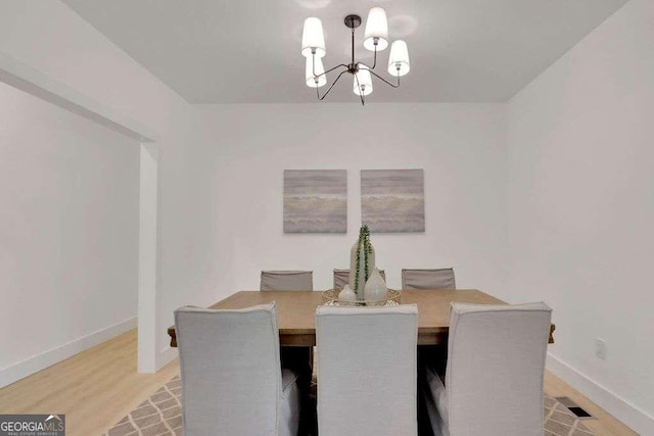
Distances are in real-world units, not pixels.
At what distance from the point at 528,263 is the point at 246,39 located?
319cm

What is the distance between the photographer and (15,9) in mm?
1830

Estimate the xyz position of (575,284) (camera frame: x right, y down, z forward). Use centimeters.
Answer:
(191, 51, 264)

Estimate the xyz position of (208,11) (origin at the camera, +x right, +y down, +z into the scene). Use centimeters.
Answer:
(-75, -131, 218)

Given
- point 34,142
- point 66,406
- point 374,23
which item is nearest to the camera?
point 374,23

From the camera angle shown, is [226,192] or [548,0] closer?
[548,0]

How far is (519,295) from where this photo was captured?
138 inches

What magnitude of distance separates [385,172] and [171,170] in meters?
2.18

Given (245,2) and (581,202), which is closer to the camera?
(245,2)

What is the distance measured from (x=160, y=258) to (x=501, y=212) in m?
3.50

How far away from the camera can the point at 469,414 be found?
1439 millimetres

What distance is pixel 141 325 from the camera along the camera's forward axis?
9.97 ft

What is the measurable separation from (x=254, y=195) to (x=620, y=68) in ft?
10.5

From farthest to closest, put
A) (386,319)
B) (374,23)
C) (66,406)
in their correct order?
(66,406), (374,23), (386,319)

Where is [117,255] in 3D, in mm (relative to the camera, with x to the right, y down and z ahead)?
(-2510, 452, 4121)

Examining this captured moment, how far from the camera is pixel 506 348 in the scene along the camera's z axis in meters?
1.41

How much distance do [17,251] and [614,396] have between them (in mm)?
4654

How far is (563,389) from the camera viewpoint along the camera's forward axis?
2619 millimetres

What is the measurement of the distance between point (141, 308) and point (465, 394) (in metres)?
2.75

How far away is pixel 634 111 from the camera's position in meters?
2.12

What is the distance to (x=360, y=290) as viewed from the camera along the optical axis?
2.02 m

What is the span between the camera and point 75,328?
3.43 m

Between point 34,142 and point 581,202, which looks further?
point 34,142
